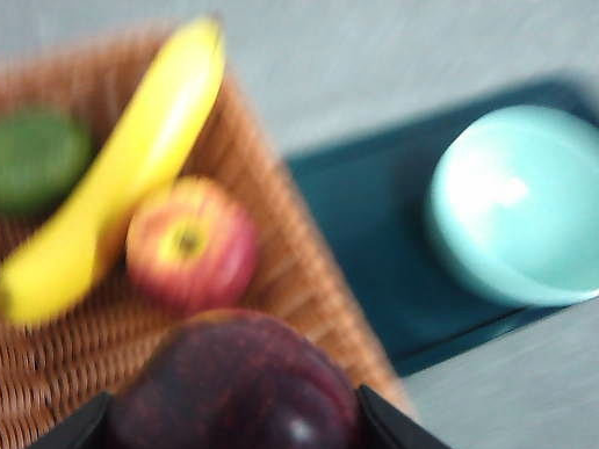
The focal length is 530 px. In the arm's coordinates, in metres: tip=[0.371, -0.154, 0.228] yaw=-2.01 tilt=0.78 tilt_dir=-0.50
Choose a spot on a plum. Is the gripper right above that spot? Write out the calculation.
Plum: at (233, 435)
Spot straight below the gripper: (240, 404)
Gap right in the picture ≈ -0.003 m
Gap up in the picture ≈ -0.010 m
Picture right, in the arm's axes = (cos(yaw), sin(yaw)) = (cos(-2.01), sin(-2.01)) = (-0.425, -0.905)
Picture up, in the arm's axes = (-sin(yaw), cos(yaw)) = (0.905, -0.425)
Move = gap right · picture right + gap up · picture up = -0.003 · (-0.425, -0.905) + (-0.010) · (0.905, -0.425) = (-0.008, 0.007) m
New position = tip + move = (0.371, -0.154) + (-0.008, 0.007) = (0.363, -0.147) m
Length of the move = √((-0.008)² + 0.007²) = 0.011 m
Lined up (within 0.02 m)? 0.011 < 0.02, so yes
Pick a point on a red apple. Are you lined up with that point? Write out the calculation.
Red apple: at (193, 243)
Spot straight below the gripper: (240, 404)
Gap right in the picture ≈ -0.015 m
Gap up in the picture ≈ 0.099 m
Picture right, in the arm's axes = (cos(yaw), sin(yaw)) = (cos(-2.01), sin(-2.01)) = (-0.425, -0.905)
Picture up, in the arm's axes = (-sin(yaw), cos(yaw)) = (0.905, -0.425)
Move = gap right · picture right + gap up · picture up = -0.015 · (-0.425, -0.905) + 0.099 · (0.905, -0.425) = (0.096, -0.029) m
New position = tip + move = (0.371, -0.154) + (0.096, -0.029) = (0.467, -0.183) m
Length of the move = √(0.096² + (-0.029)²) = 0.100 m
Lined up (within 0.02 m)? 0.100 ≥ 0.02, so no
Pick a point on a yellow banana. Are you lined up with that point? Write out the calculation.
Yellow banana: at (107, 197)
Spot straight below the gripper: (240, 404)
Gap right in the picture ≈ -0.063 m
Gap up in the picture ≈ 0.134 m
Picture right, in the arm's axes = (cos(yaw), sin(yaw)) = (cos(-2.01), sin(-2.01)) = (-0.425, -0.905)
Picture up, in the arm's axes = (-sin(yaw), cos(yaw)) = (0.905, -0.425)
Move = gap right · picture right + gap up · picture up = -0.063 · (-0.425, -0.905) + 0.134 · (0.905, -0.425) = (0.148, 0.000) m
New position = tip + move = (0.371, -0.154) + (0.148, 0.000) = (0.519, -0.154) m
Length of the move = √(0.148² + 0.000²) = 0.148 m
Lined up (within 0.02 m)? 0.148 ≥ 0.02, so no
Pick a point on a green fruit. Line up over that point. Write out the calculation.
Green fruit: at (19, 161)
Spot straight below the gripper: (240, 404)
Gap right in the picture ≈ -0.110 m
Gap up in the picture ≈ 0.150 m
Picture right, in the arm's axes = (cos(yaw), sin(yaw)) = (cos(-2.01), sin(-2.01)) = (-0.425, -0.905)
Picture up, in the arm's axes = (-sin(yaw), cos(yaw)) = (0.905, -0.425)
Move = gap right · picture right + gap up · picture up = -0.110 · (-0.425, -0.905) + 0.150 · (0.905, -0.425) = (0.182, 0.036) m
New position = tip + move = (0.371, -0.154) + (0.182, 0.036) = (0.553, -0.118) m
Length of the move = √(0.182² + 0.036²) = 0.186 m
Lined up already (within 0.02 m)? 0.186 ≥ 0.02, so no
